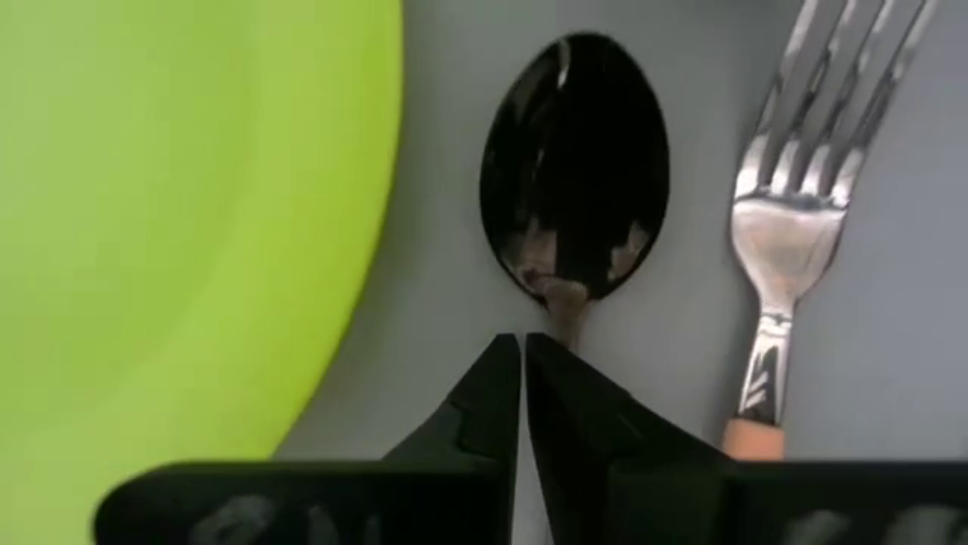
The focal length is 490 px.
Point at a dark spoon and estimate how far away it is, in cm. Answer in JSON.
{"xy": [575, 158], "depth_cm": 10.1}
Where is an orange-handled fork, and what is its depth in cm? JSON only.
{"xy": [796, 197], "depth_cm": 10.7}
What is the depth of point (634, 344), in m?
0.115
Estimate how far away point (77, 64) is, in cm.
12.4
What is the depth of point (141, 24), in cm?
12.2
